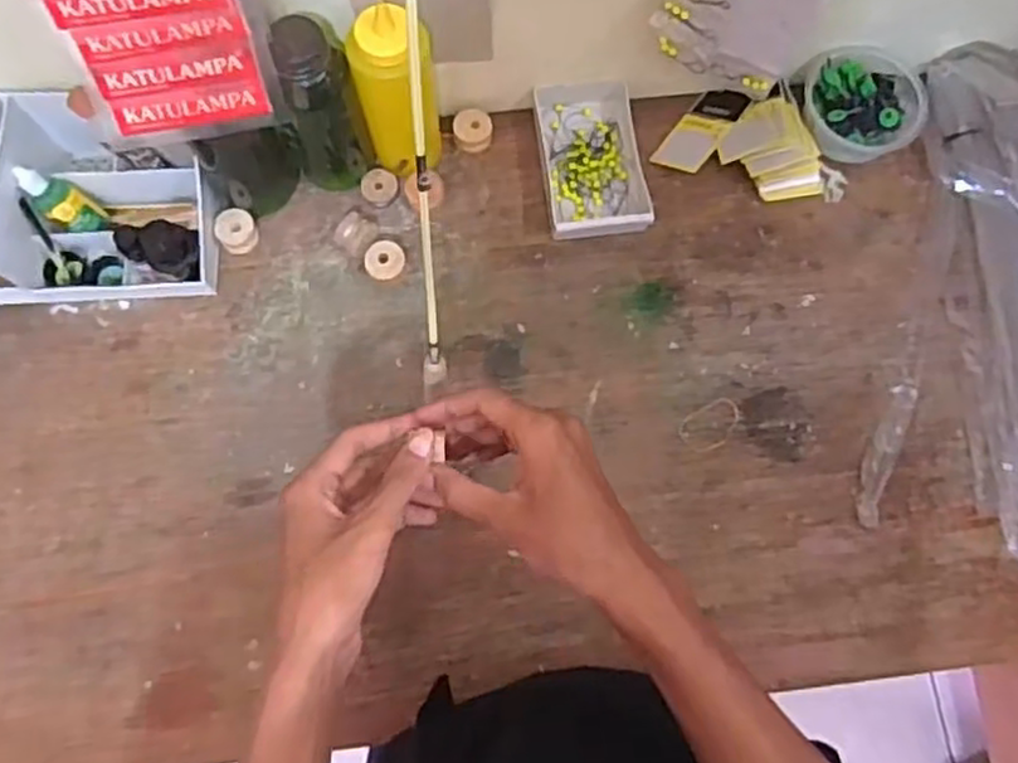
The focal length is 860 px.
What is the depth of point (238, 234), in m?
0.722
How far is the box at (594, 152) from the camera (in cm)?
75.4
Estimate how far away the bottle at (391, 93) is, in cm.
67.9
